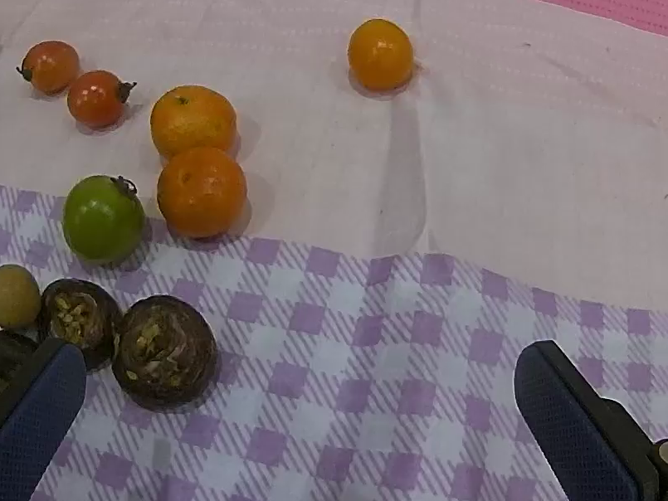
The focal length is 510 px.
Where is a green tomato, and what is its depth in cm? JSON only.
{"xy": [104, 213], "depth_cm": 19.3}
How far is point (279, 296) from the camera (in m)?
0.202
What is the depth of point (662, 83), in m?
0.278
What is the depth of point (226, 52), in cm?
29.9
